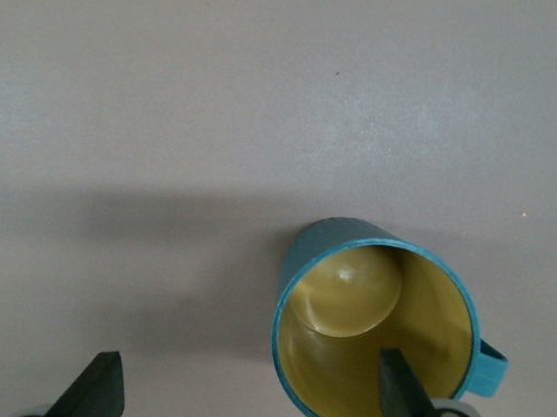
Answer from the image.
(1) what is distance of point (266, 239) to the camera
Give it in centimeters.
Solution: 25.5 centimeters.
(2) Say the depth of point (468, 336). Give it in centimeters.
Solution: 17.2 centimeters.
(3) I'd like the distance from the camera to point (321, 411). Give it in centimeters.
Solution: 17.6 centimeters.
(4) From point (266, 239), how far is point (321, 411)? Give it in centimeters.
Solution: 10.4 centimeters.
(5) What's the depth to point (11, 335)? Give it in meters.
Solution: 0.262 meters.
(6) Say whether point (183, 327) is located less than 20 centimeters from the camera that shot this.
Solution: No.
